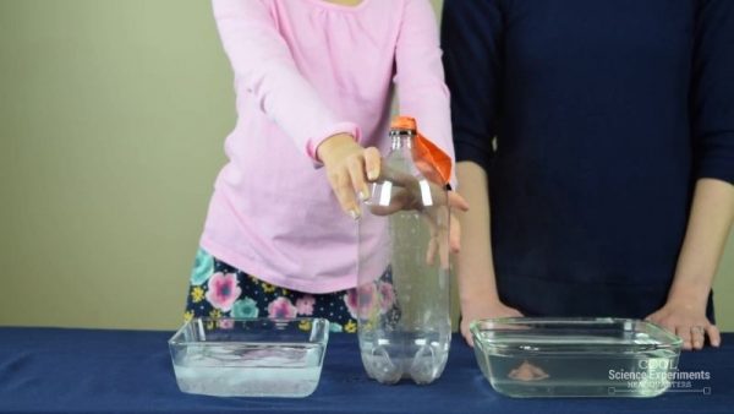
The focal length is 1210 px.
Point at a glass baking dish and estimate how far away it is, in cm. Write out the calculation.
Pixel: (575, 357)
Edges: (475, 352), (675, 361)
Apparent size = √((675 - 475)² + (361 - 352)²) = 200 px
Actual size ≈ 23.2 cm
Depth = focal length · actual size / apparent size = 1210 · 23.2 / 200 = 140.4 cm
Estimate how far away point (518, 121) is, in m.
2.049
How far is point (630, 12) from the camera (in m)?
2.031
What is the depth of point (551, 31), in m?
2.020
